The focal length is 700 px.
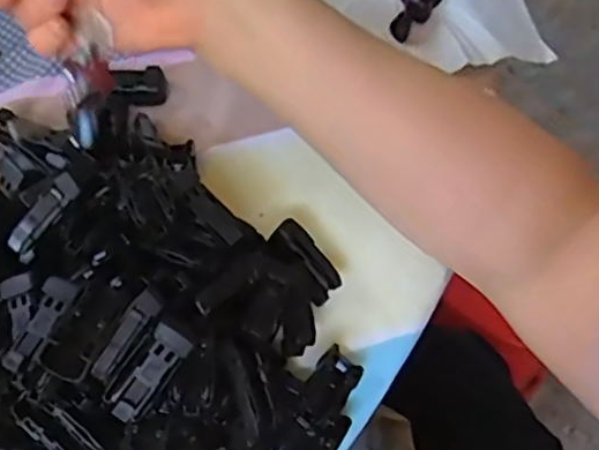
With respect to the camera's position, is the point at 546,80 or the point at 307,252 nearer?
the point at 307,252

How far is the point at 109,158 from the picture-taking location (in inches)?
15.12

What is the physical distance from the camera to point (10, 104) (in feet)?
1.352

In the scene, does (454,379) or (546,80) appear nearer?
(454,379)

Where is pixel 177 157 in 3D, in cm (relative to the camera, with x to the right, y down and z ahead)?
(-7.0, -3.7, 40.0)

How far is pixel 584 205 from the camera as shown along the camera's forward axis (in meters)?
0.343

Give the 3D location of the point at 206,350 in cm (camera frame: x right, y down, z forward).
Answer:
(-4.2, 5.7, 31.3)

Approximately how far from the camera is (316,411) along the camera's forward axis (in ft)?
1.082

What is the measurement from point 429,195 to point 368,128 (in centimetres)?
4.4

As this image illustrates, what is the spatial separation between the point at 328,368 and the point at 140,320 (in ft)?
0.326

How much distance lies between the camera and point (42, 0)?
31.6 cm

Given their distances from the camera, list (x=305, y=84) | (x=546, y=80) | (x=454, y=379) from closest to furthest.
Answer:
(x=305, y=84)
(x=454, y=379)
(x=546, y=80)

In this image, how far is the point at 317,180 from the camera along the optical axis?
40.2 centimetres

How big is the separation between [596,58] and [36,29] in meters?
1.589

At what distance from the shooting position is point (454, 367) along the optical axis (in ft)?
2.113

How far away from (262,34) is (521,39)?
0.247m

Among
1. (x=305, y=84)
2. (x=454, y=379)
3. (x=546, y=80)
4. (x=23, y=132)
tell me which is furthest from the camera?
(x=546, y=80)

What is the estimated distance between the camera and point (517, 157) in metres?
0.349

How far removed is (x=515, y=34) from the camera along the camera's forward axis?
1.686 ft

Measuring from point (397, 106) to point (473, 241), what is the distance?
75mm

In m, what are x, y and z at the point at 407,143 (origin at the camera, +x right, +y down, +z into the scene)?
(0.050, -0.037, 0.348)

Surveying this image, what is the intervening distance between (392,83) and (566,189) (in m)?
0.093
